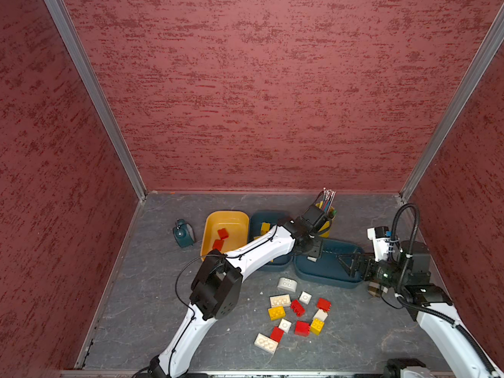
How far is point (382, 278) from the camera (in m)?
0.703
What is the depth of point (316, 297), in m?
0.932
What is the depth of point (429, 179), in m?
1.129
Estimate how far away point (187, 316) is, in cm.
61.1
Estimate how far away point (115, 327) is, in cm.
86.4
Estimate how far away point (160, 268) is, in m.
1.001
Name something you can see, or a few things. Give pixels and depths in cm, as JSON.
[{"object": "white curved lego", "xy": [284, 283], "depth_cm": 94.4}, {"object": "red lego", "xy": [276, 334], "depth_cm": 84.0}, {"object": "small white lego", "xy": [284, 324], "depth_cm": 86.3}, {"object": "small white lego", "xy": [304, 297], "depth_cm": 92.7}, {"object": "red lego", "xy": [301, 328], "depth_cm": 86.1}, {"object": "white lego", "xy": [321, 314], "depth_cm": 88.3}]
